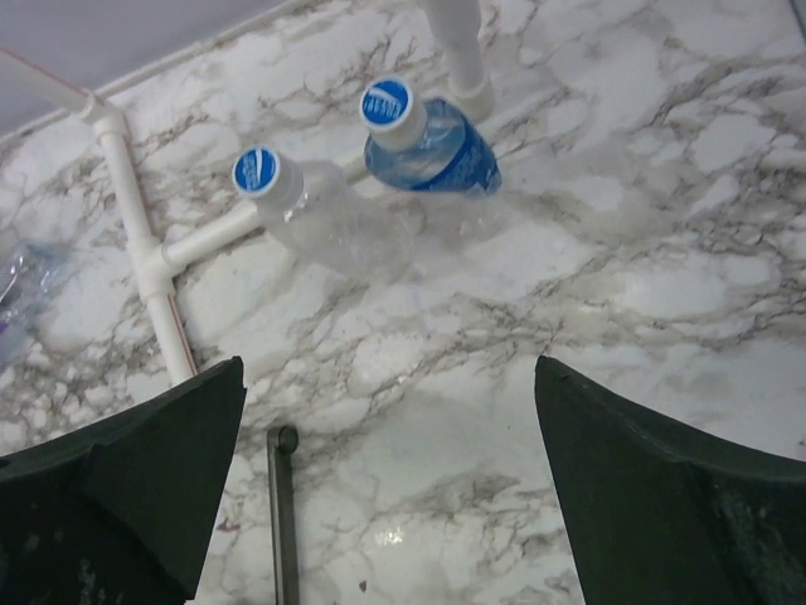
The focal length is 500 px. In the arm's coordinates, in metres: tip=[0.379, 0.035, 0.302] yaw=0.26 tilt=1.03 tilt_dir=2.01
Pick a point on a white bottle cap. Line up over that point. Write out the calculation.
White bottle cap: pixel (393, 112)
Spot straight below the gripper: (496, 371)
Gap right in the image: about -0.022 m
Gap up in the image: about 0.127 m
Image right, in the arm's axes = (cos(yaw), sin(yaw)) = (cos(0.26), sin(0.26)) = (0.966, 0.257)
Image up, in the arm's axes = (-sin(yaw), cos(yaw)) = (-0.257, 0.966)
Move = gap right * image right + gap up * image up = -0.022 * (0.966, 0.257) + 0.127 * (-0.257, 0.966) = (-0.054, 0.117) m
Target = tip + move = (0.379, 0.035) + (-0.054, 0.117) = (0.325, 0.152) m
Distance to move = sqrt((-0.054)^2 + 0.117^2) = 0.129 m
Lined up already (within 0.02 m)? 0.129 >= 0.02, so no
